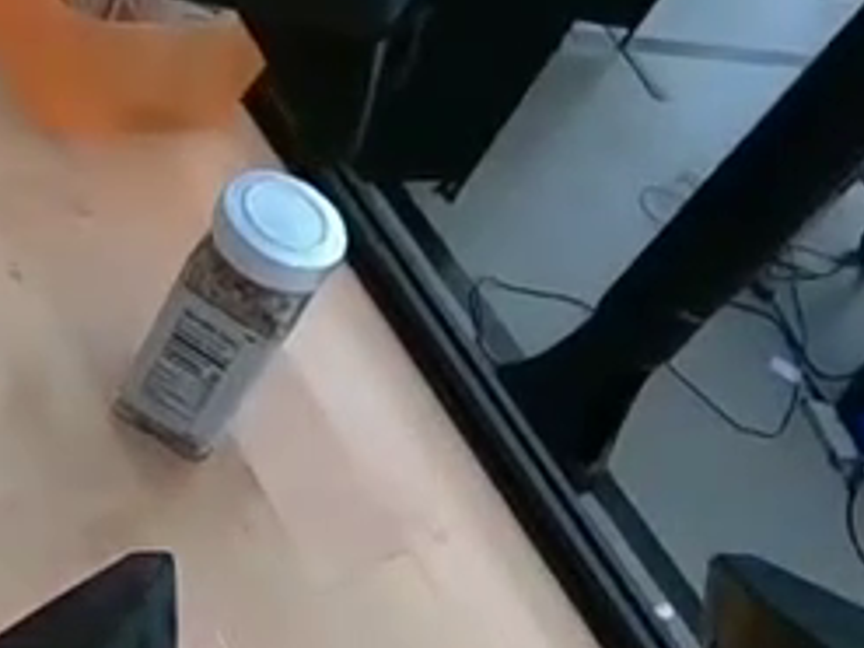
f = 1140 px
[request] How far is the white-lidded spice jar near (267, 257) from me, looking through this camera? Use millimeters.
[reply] around 361 mm
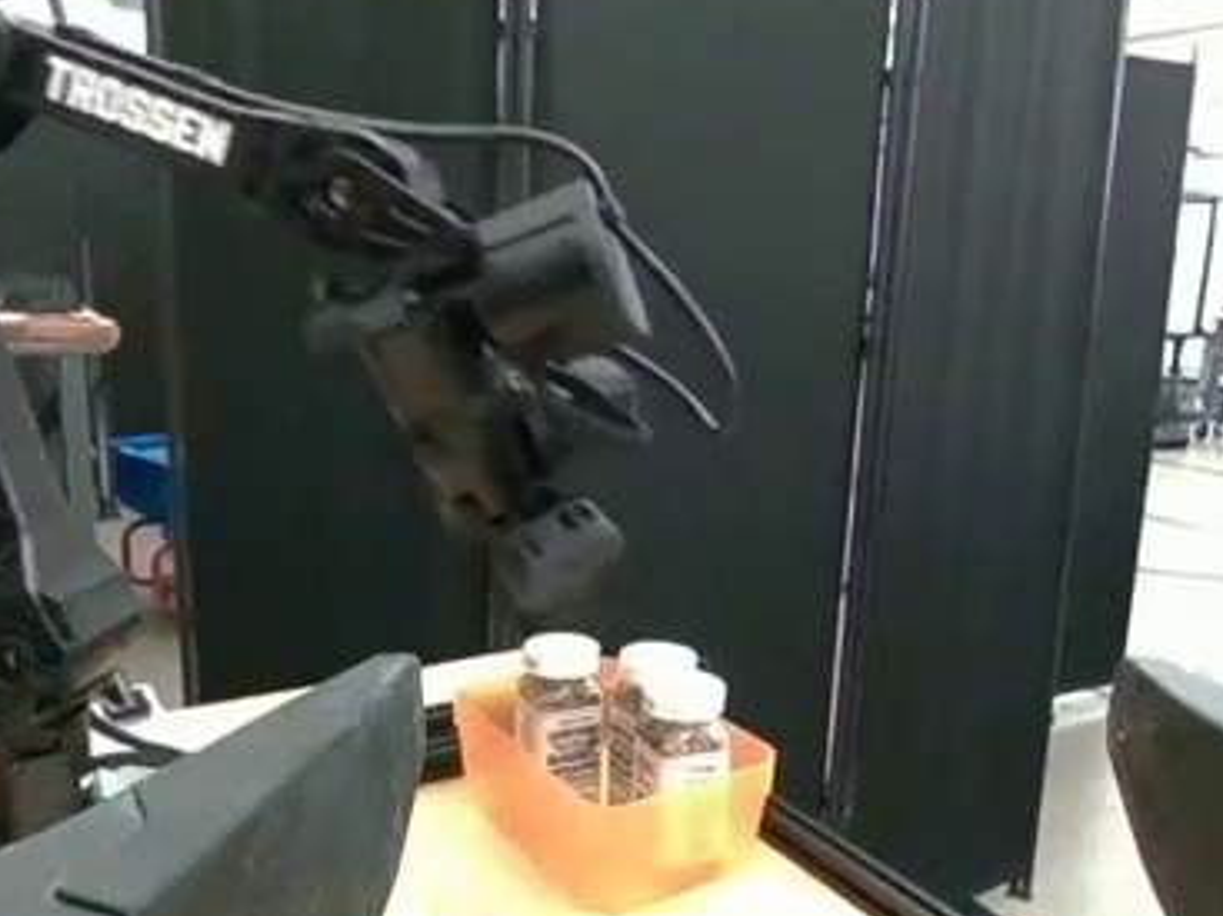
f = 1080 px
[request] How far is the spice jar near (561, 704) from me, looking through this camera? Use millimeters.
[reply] around 600 mm
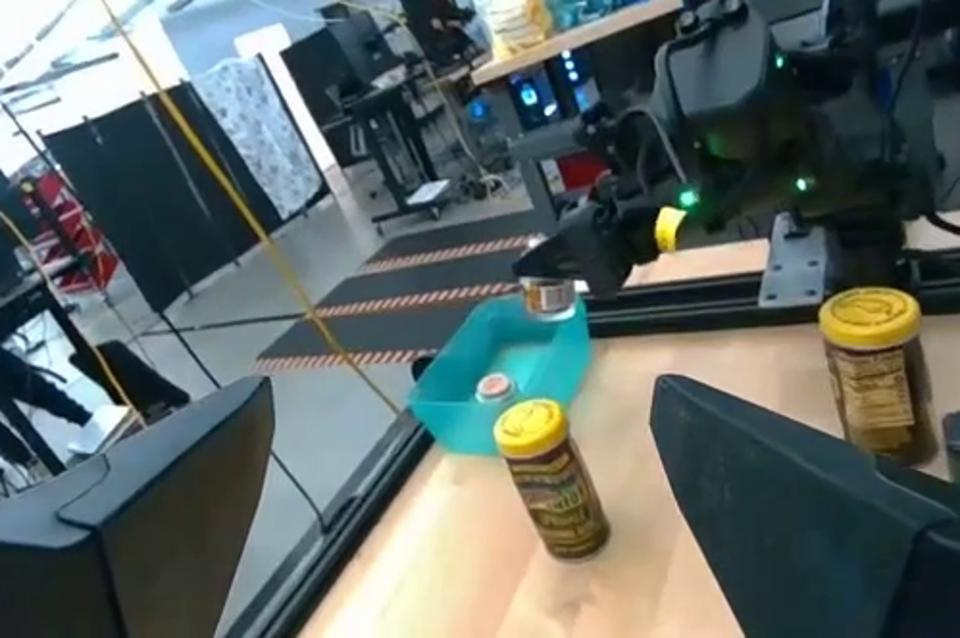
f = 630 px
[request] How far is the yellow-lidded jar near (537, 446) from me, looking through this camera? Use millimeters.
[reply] around 396 mm
